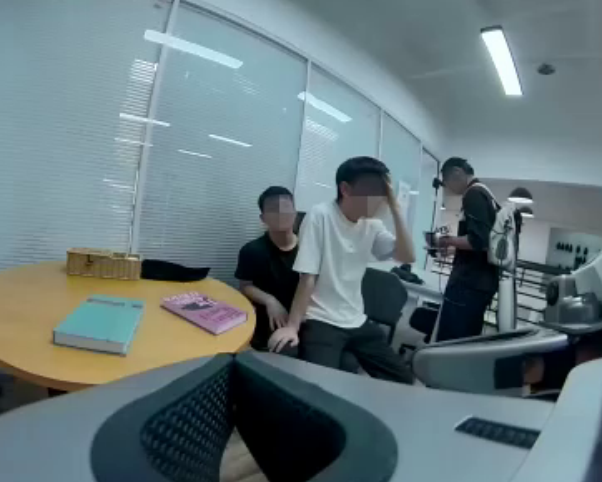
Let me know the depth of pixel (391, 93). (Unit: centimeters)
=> 257.3 cm
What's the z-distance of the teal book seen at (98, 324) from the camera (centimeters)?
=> 42.6 cm
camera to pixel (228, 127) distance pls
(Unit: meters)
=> 1.371 m
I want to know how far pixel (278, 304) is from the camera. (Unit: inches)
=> 46.8 in
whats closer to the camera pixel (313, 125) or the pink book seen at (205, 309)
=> the pink book seen at (205, 309)
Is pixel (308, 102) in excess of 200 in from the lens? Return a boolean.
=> false
